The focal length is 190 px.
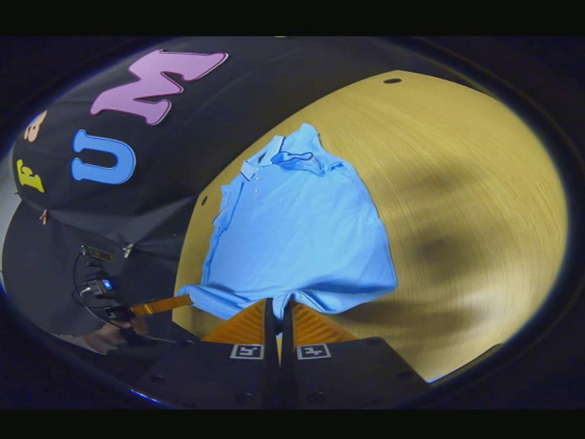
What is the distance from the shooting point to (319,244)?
0.760ft

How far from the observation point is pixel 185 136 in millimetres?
481

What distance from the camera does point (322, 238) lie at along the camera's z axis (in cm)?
23.4

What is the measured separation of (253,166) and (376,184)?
35.3 centimetres

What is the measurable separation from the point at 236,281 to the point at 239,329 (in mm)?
246

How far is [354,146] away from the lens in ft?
0.842

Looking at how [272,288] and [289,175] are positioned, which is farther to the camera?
[289,175]

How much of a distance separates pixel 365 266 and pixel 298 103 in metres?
0.560

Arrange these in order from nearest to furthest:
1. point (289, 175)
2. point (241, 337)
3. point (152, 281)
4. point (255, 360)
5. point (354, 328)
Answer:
point (255, 360)
point (241, 337)
point (354, 328)
point (289, 175)
point (152, 281)

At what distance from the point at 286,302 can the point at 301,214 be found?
17.3cm

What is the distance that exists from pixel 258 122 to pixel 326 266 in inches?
21.78

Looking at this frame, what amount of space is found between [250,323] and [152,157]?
0.720 metres

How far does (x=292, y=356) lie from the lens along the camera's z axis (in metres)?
0.060

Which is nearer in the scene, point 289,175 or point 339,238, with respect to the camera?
point 339,238

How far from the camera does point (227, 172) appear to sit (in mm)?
638

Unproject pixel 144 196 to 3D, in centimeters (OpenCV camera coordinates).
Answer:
(-65.6, -14.1, 61.1)

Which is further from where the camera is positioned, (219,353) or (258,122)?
(258,122)

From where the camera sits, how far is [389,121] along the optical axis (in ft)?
0.727

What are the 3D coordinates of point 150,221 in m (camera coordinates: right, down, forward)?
(-0.696, -0.006, 0.707)

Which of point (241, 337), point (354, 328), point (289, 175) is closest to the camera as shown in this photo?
point (241, 337)

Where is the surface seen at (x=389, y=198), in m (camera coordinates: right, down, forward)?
(0.109, -0.029, 0.184)

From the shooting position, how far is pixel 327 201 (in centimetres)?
25.6

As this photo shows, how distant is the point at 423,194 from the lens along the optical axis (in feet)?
0.500
